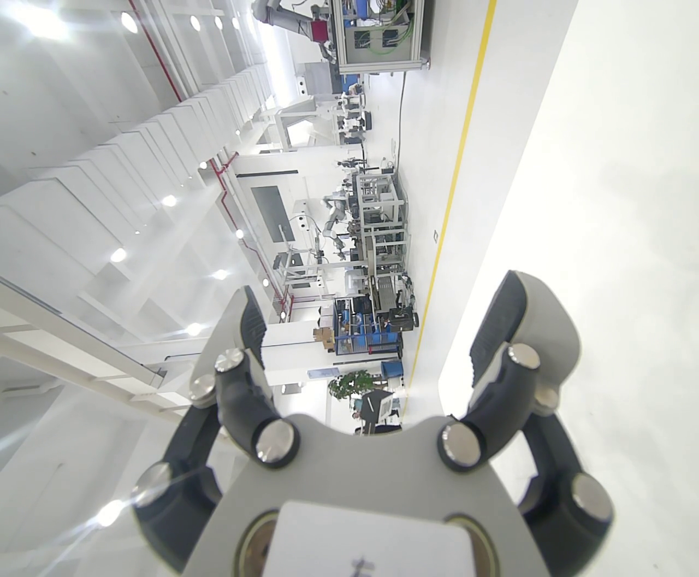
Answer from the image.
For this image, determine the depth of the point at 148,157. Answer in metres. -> 3.38 m
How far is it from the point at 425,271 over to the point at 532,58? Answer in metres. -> 2.39 m
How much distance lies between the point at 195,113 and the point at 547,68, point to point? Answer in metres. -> 5.00 m
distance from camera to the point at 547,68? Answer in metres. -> 1.14 m
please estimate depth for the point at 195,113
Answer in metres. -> 4.04 m
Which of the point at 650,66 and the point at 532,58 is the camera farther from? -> the point at 532,58
